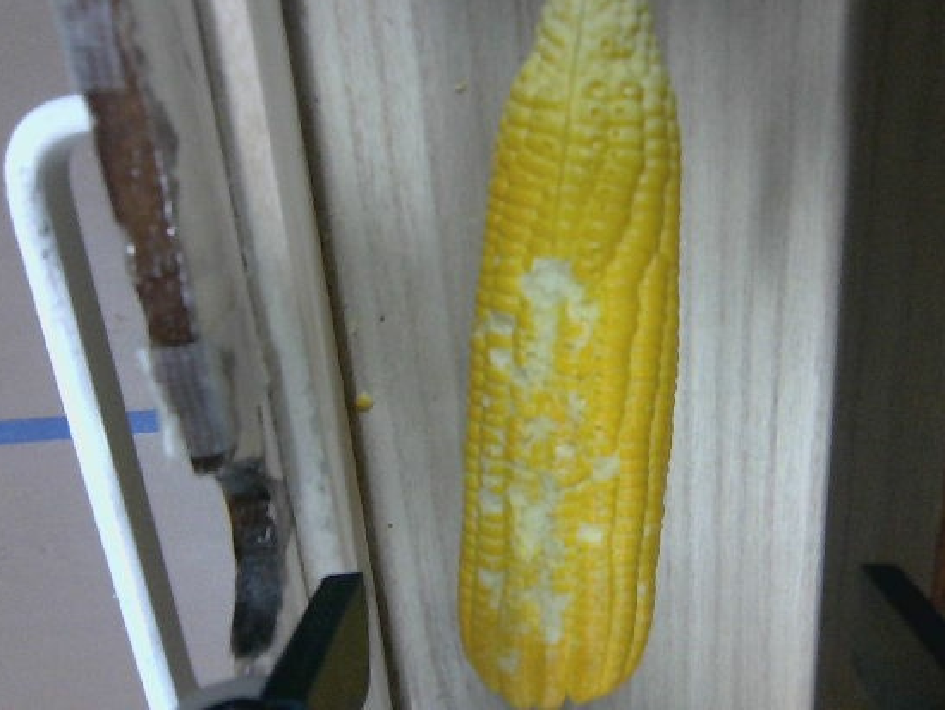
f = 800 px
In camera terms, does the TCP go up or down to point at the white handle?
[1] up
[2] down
1
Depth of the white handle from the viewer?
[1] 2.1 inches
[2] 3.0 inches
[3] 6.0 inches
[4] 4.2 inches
3
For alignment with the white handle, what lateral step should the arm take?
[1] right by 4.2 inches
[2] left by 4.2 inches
2
